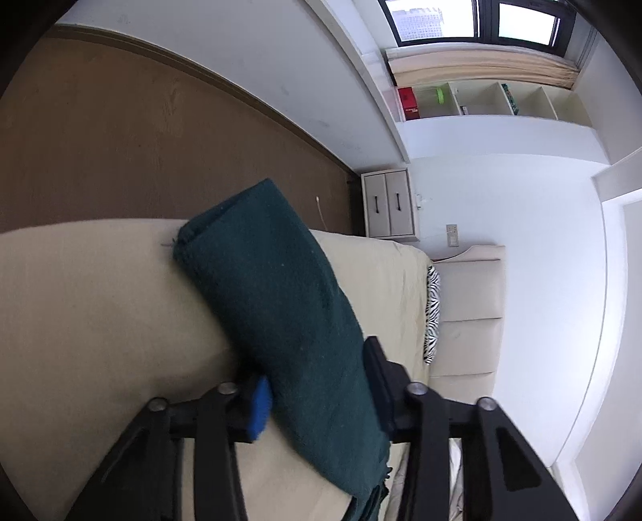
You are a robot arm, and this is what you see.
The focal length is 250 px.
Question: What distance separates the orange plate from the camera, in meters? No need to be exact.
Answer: There isn't an orange plate in this view.

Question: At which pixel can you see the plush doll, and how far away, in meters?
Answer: I can't find the plush doll in this picture.

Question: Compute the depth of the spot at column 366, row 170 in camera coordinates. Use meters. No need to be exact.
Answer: 1.6 meters

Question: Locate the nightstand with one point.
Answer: column 389, row 204

